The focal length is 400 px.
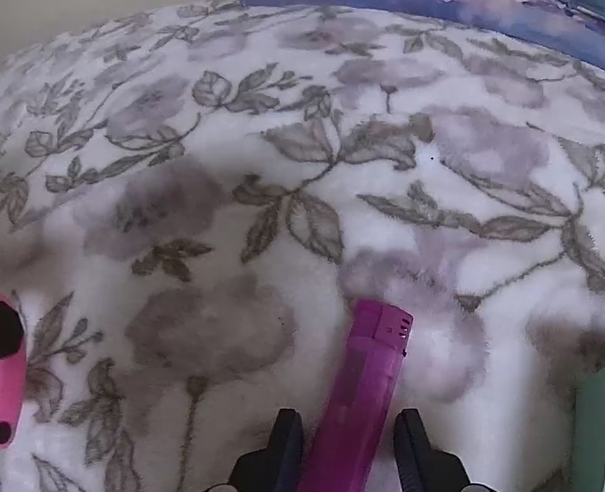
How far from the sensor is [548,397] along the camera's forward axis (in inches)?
4.34

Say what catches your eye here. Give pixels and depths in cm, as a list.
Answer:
- purple lighter (356, 417): 11.0 cm

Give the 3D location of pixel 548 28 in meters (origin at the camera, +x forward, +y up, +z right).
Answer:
(0.235, 0.185, 0.185)

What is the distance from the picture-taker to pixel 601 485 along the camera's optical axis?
68 millimetres

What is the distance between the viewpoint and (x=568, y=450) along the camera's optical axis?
9.8 cm

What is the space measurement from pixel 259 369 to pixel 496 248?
0.104 m

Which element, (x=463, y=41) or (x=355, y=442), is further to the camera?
(x=463, y=41)

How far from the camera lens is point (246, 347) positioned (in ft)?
0.451

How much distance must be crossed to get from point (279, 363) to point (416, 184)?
97 millimetres

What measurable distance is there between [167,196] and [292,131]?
66mm

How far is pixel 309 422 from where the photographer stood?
4.71 inches

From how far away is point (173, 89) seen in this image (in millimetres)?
249

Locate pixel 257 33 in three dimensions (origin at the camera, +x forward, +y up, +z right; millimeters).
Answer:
(283, 172, -39)

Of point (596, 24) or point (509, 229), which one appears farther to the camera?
point (596, 24)

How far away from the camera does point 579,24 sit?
219 mm

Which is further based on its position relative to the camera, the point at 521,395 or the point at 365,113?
the point at 365,113

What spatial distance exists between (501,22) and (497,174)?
18.5 centimetres

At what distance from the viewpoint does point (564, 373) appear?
0.114 m
